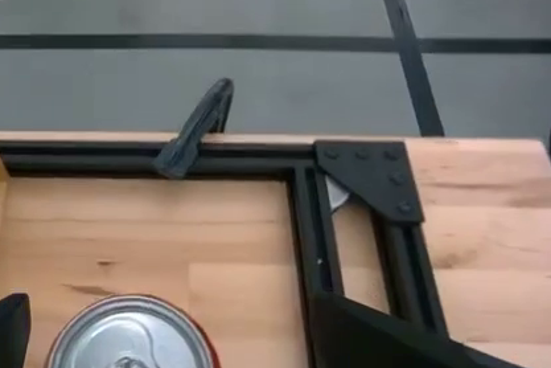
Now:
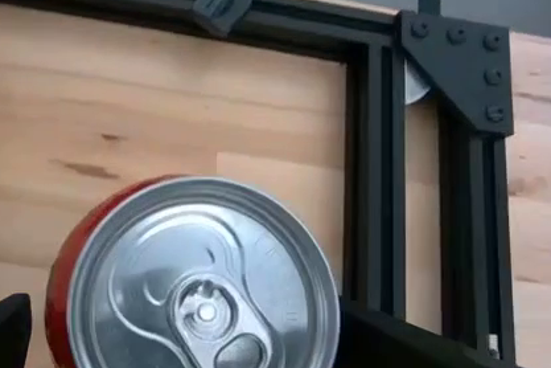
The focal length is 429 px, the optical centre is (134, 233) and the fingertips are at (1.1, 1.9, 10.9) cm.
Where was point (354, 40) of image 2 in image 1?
[283, 166]
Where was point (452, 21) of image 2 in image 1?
[355, 143]
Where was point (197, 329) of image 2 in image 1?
out of view
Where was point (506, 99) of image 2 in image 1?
[412, 195]
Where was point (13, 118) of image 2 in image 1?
[37, 257]
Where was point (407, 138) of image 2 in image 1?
[341, 234]
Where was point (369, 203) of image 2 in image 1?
[316, 289]
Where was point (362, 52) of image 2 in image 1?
[292, 173]
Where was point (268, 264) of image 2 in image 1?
[168, 344]
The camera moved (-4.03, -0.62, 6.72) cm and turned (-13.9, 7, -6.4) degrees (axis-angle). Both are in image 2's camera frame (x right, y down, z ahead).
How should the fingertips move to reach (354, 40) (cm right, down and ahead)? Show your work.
Same point in image 1: (283, 166)
Lens distortion: small
Without the rotation = (283, 166) rotated by (13.9, -7, 6.4) degrees = (246, 73)
Shift in x = 246 - 354 = -108 px
Pixels from centre = 246 - 134 = 112 px
Depth = (focal length · move right - pixels from centre · move ahead) / shift = (429 · (-4.03) - 112 · 6.72) / (-108) = (-1728.87 - 752.64) / (-108) = -2481.51 / (-108) = 23.0 cm
Right of the camera ≈ 11.9 cm
Down from the camera ≈ -10.5 cm
From the fingertips = (right, down, depth) - fingertips = (11.9, -10.5, 23.0) - (1.1, 1.9, 10.9) = (10.8, -12.4, 12.1) cm
Between the fingers? no
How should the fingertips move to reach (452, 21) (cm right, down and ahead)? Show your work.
Same point in image 1: (355, 143)
Lens distortion: small
Without the rotation = (355, 143) rotated by (13.9, -7, 6.4) degrees = (320, 59)
Shift in x = 320 - 452 = -132 px
Pixels from centre = 320 - 134 = 186 px
Depth = (focal length · move right - pixels from centre · move ahead) / shift = (429 · (-4.03) - 186 · 6.72) / (-132) = (-1728.87 - 1249.92) / (-132) = -2978.79 / (-132) = 22.6 cm
Right of the camera ≈ 17.0 cm
Down from the camera ≈ -11.3 cm
From the fingertips = (right, down, depth) - fingertips = (17.0, -11.3, 22.6) - (1.1, 1.9, 10.9) = (15.9, -13.2, 11.7) cm
Between the fingers? no
